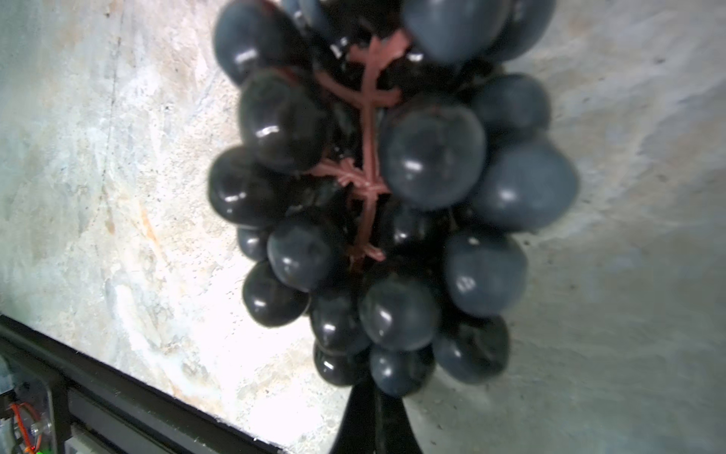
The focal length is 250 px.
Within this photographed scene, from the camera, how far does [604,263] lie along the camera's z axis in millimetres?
72

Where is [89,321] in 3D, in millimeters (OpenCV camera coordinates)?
(-212, 68, 190)

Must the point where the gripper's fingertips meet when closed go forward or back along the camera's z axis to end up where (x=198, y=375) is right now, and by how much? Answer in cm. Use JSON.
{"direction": "forward", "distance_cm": 5.2}

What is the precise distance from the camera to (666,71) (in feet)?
0.211

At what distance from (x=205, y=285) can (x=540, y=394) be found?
155 mm

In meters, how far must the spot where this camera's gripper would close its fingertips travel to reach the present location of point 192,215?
0.119

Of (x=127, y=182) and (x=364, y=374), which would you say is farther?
(x=127, y=182)

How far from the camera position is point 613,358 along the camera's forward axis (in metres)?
0.073

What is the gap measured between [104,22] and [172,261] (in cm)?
14.2

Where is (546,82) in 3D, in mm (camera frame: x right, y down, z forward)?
(50, -38, 74)

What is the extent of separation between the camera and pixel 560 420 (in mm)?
79

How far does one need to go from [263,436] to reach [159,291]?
0.329ft

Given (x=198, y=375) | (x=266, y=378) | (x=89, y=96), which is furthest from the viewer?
(x=89, y=96)

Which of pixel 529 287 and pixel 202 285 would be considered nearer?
pixel 529 287

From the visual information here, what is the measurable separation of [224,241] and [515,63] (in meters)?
0.140

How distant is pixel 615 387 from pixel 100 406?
1.028 ft

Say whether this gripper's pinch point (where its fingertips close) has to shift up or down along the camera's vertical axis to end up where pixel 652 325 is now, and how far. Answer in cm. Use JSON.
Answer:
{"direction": "up", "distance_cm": 2.4}

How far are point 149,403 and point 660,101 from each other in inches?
11.09

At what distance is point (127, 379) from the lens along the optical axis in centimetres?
18.0

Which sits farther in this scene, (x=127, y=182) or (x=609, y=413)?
(x=127, y=182)

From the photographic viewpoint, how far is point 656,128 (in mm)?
66

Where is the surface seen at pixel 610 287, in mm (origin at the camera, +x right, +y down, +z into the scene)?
(67, 17, 72)

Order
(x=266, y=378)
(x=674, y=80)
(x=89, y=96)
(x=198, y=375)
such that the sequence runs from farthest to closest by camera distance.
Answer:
(x=89, y=96) > (x=198, y=375) > (x=266, y=378) > (x=674, y=80)

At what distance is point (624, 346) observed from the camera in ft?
0.236

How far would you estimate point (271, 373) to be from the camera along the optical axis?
0.407ft

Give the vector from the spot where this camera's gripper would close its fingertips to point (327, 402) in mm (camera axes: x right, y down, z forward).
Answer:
(-19, 23, 18)

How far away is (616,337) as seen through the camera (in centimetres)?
7.2
